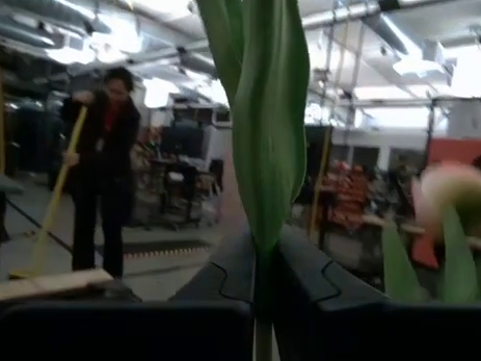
(1) Does the tulip stem near (x=264, y=143) lie closer than 7.2 cm to the tips of the claw? Answer yes or no.
Solution: yes
